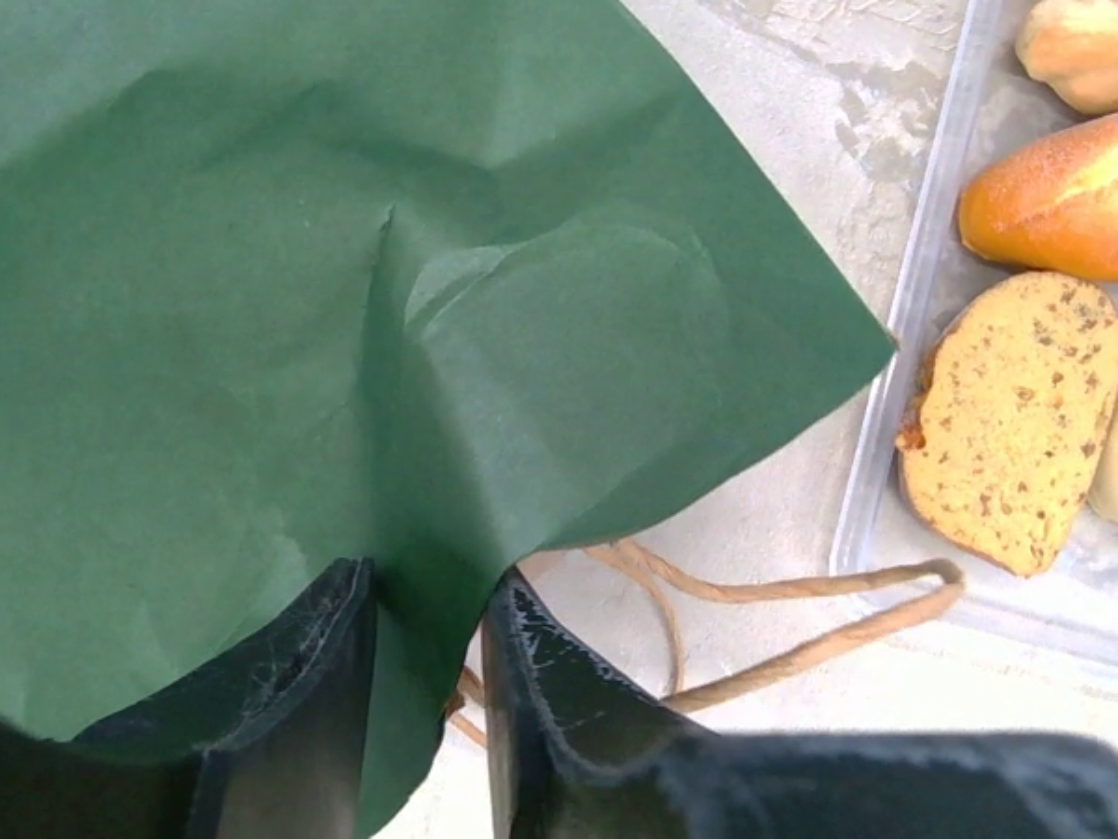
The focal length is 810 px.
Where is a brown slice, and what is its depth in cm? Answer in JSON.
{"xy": [1007, 424], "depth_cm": 29.7}
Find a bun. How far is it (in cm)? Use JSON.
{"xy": [1111, 204], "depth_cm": 28.0}
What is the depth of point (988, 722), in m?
0.326
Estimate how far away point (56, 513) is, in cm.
23.3
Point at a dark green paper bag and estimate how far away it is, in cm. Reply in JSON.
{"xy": [202, 288], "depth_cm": 23.0}
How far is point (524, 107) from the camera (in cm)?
20.7
